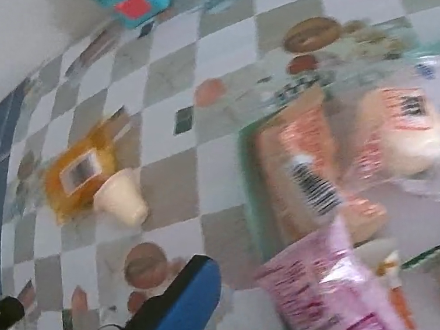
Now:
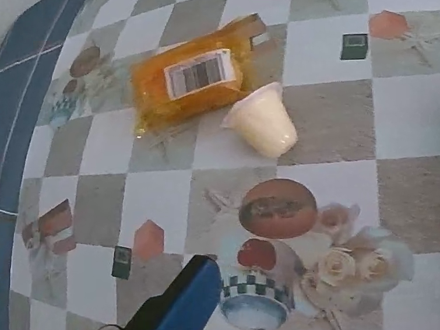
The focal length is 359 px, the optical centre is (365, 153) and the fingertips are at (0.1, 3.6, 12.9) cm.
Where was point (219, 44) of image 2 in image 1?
[89, 145]
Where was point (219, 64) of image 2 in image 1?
[90, 162]
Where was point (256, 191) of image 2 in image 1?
[131, 254]
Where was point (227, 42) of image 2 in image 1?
[96, 141]
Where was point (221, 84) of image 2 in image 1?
[94, 178]
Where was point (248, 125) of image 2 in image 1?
[109, 208]
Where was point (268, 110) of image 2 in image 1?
[119, 193]
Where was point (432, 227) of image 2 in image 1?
[245, 266]
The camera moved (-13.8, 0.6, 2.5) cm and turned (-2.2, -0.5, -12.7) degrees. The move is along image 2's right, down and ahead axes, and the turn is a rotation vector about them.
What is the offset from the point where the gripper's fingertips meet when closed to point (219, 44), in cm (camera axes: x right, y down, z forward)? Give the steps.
In image 1: (89, 145)
Lens distortion: too large to triangulate
Depth ≈ 22.8 cm
Right of the camera ≈ -10.2 cm
Down from the camera ≈ -7.6 cm
From the fingertips = (right, down, depth) − fingertips = (-10.2, -7.6, 22.8) − (0.1, 3.6, 12.9) = (-10.3, -11.2, 9.9) cm
Is that point where the fingertips would close? no
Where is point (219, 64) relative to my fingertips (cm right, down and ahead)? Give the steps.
In image 1: (90, 162)
Lens distortion: too large to triangulate
Depth ≈ 22.6 cm
Right of the camera ≈ -10.0 cm
Down from the camera ≈ -6.1 cm
From the fingertips = (right, down, depth) − fingertips = (-10.0, -6.1, 22.6) − (0.1, 3.6, 12.9) = (-10.1, -9.7, 9.7) cm
Is that point where the fingertips would close? no
